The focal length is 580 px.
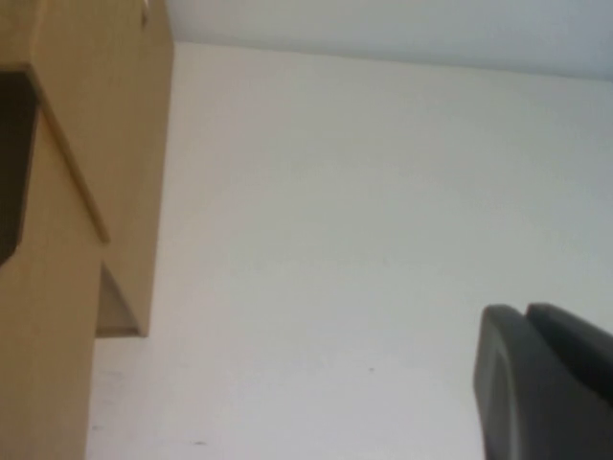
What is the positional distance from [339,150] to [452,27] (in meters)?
0.180

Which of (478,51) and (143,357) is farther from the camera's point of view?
(478,51)

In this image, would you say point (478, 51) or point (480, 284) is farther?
point (478, 51)

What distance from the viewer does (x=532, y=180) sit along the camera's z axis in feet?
1.824

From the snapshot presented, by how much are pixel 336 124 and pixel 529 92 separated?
8.25 inches

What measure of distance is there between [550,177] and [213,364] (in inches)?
14.17

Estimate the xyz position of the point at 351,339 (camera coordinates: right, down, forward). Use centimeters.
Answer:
(4.2, 8.4, 46.9)

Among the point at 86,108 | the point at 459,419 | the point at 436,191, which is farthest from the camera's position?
the point at 436,191

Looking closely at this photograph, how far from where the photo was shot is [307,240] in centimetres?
51.9

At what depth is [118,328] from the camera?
0.458m

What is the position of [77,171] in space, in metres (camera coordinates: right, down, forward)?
(-0.116, -0.034, 0.306)

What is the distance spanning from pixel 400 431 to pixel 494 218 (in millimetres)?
216

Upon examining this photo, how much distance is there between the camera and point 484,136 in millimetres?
585

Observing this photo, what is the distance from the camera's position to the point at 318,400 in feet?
1.454

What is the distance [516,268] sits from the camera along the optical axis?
1.655ft

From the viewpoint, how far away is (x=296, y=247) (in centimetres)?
51.5

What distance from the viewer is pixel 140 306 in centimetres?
45.0

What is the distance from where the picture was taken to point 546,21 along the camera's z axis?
58.9 cm

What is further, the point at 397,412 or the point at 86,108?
the point at 397,412

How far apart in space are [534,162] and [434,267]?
6.40 inches

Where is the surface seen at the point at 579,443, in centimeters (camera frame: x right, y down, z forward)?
(3.2, 2.4, 6.7)

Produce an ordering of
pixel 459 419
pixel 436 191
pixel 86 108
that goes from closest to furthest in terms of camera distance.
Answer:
pixel 86 108
pixel 459 419
pixel 436 191

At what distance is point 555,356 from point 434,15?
1.867ft
